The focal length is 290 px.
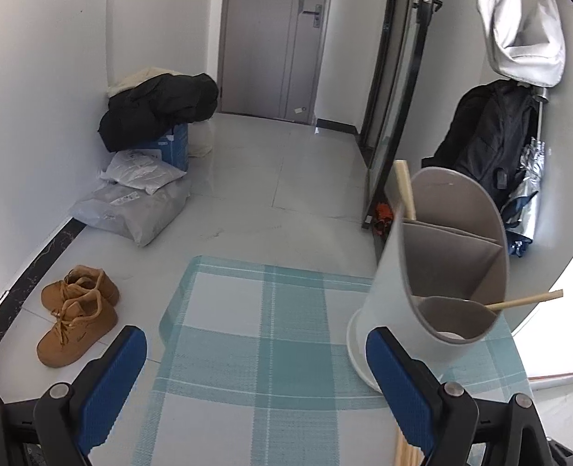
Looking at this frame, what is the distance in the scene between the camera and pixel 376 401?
0.221 meters

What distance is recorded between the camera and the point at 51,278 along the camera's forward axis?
2.319ft

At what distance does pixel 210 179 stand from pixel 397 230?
1.271 metres

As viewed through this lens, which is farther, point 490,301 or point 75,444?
point 490,301

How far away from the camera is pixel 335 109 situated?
230.3 cm

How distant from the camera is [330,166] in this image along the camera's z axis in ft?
5.623

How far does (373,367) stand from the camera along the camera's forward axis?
100mm

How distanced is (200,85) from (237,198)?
526mm

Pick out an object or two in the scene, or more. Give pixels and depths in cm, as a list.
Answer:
- holder [440, 263]: 20.6 cm
- box [175, 147]: 114.9 cm

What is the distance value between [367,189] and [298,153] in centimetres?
57.6

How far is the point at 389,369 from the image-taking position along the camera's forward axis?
0.087 meters

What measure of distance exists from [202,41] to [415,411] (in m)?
2.423

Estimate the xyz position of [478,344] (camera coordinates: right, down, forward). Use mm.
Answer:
(253, 134, 286)

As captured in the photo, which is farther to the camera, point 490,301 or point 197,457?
point 490,301

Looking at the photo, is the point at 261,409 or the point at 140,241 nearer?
the point at 261,409

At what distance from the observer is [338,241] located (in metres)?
1.117

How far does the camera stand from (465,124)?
503 millimetres

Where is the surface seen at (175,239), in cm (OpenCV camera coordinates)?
(-40.0, 1.8, 97.3)
